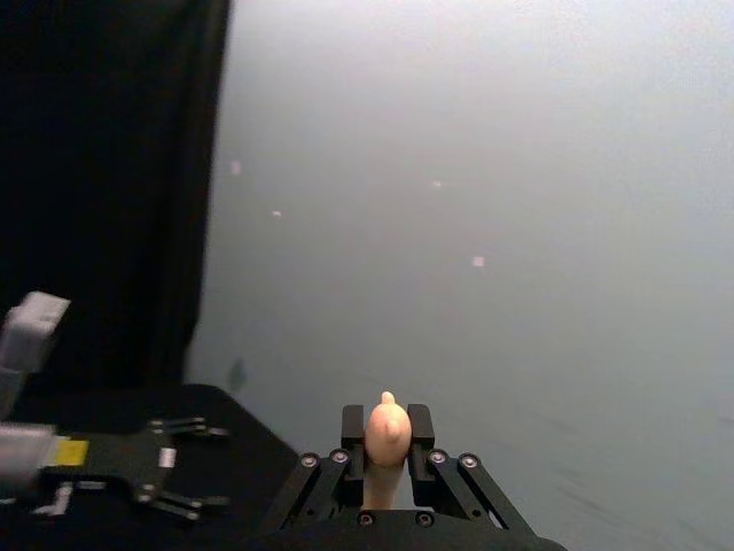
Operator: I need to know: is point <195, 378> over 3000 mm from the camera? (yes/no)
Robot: No.
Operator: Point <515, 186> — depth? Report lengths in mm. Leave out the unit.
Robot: 485
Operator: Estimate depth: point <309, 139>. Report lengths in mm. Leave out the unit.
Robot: 760
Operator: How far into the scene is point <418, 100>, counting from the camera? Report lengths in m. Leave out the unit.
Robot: 0.591
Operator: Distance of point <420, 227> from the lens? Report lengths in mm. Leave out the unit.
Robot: 578
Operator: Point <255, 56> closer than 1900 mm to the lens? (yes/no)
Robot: Yes.
